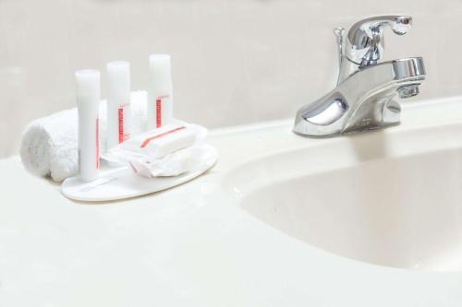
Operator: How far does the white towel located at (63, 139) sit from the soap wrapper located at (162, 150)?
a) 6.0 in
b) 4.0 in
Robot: b) 4.0 in
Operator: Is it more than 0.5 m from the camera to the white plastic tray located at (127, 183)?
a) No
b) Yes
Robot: b) Yes
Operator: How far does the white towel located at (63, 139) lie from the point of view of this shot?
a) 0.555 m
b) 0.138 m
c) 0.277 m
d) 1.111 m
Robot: d) 1.111 m
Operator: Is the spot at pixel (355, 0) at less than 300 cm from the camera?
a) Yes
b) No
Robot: a) Yes
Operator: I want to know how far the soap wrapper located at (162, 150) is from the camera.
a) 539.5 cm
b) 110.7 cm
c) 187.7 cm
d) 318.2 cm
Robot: b) 110.7 cm
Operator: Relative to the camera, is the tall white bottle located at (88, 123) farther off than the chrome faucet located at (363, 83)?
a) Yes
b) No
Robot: b) No
